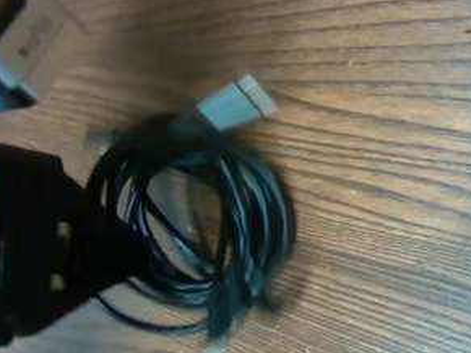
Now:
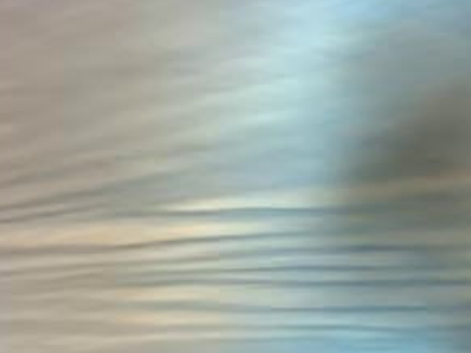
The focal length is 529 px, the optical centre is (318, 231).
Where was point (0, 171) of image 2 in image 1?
[392, 48]
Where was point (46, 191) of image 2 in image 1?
[430, 75]
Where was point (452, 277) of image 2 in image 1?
out of view
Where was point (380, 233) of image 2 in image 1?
out of view
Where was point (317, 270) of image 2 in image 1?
out of view
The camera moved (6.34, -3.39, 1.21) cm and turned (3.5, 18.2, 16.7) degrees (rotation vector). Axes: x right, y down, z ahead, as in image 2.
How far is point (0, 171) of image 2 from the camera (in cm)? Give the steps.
Same point in image 1: (392, 48)
Lens distortion: small
Corrected for the turn = (392, 48) rotated by (-3.5, -18.2, -16.7) degrees = (173, 91)
Disparity in x = 173 - 0 = 173 px
Pixels from centre = 173 - 318 = -145 px
Depth = (focal length · move right - pixels from centre · move ahead) / disparity = (529 · 6.34 - (-145) · 1.21) / 173 = (3353.86 - (-175.45)) / 173 = 3529.31 / 173 = 20.4 cm
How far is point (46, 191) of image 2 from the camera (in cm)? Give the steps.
Same point in image 1: (430, 75)
Lens distortion: small
Corrected for the turn = (430, 75) rotated by (-3.5, -18.2, -16.7) degrees = (218, 109)
Disparity in x = 218 - 46 = 172 px
Pixels from centre = 218 - 318 = -100 px
Depth = (focal length · move right - pixels from centre · move ahead) / disparity = (529 · 6.34 - (-100) · 1.21) / 172 = (3353.86 - (-121)) / 172 = 3474.86 / 172 = 20.2 cm
